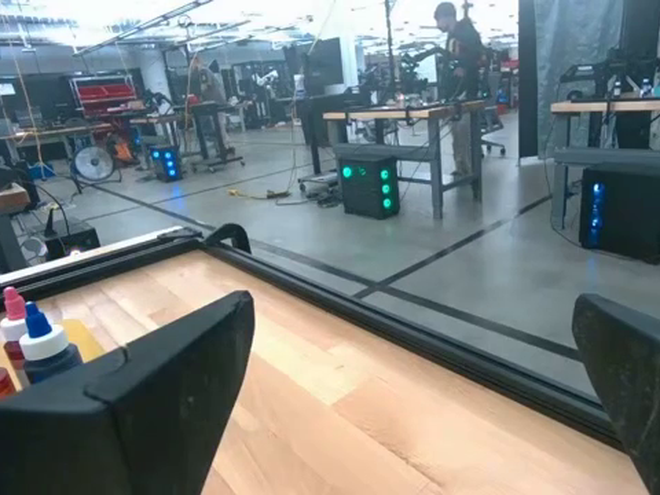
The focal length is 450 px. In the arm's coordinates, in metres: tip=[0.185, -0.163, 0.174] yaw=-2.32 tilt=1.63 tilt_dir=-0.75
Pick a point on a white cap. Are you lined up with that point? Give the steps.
White cap: at (44, 345)
Going straight down, the gripper lands: below the picture
Offset right in the picture ≈ -0.261 m
Offset up in the picture ≈ 0.186 m
Picture right, in the arm's axes = (cos(yaw), sin(yaw)) = (cos(-2.32), sin(-2.32)) = (-0.681, -0.732)
Picture up, in the arm's axes = (-sin(yaw), cos(yaw)) = (0.732, -0.681)
Move = offset right × picture right + offset up × picture up = -0.261 × (-0.681, -0.732) + 0.186 × (0.732, -0.681) = (0.314, 0.064) m
New position = tip + move = (0.185, -0.163) + (0.314, 0.064) = (0.499, -0.099) m
Length of the move = √(0.314² + 0.064²) = 0.320 m
Lined up (within 0.02 m)? 0.320 ≥ 0.02, so no
